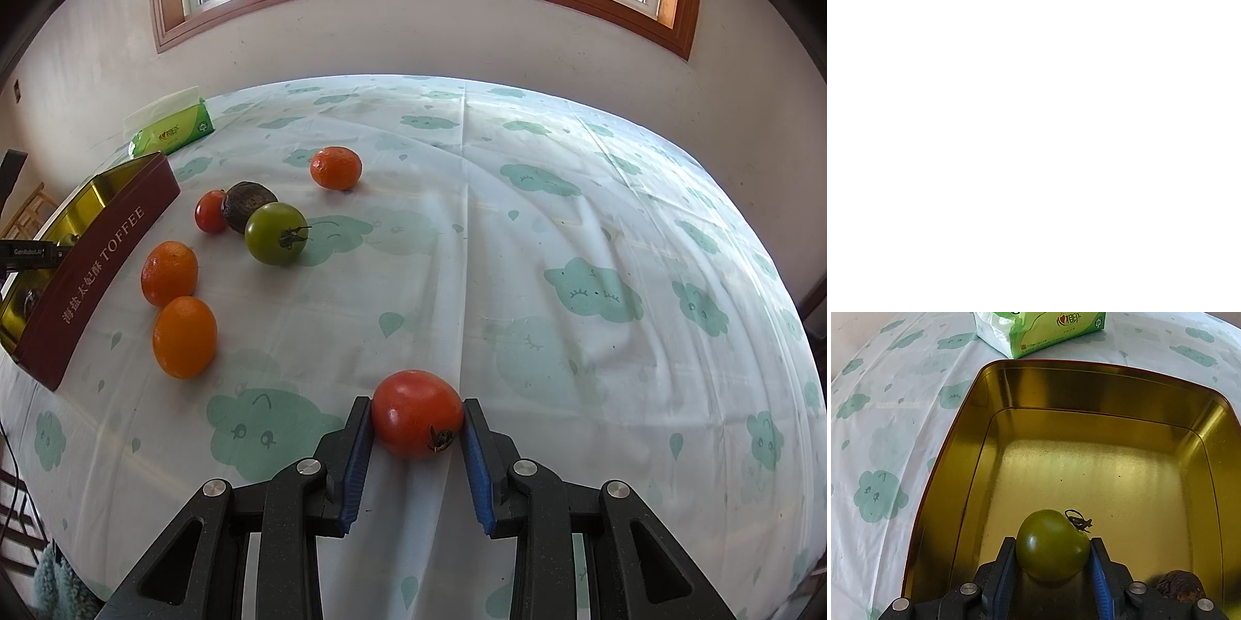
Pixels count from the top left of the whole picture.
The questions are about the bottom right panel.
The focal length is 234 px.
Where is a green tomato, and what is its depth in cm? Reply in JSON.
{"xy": [1051, 544], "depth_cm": 10.0}
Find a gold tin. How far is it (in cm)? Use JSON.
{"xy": [1240, 469], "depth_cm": 11.4}
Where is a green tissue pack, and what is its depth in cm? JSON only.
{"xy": [1040, 316], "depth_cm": 18.5}
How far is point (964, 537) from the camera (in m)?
0.14
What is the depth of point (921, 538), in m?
0.09
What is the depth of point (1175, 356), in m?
0.23
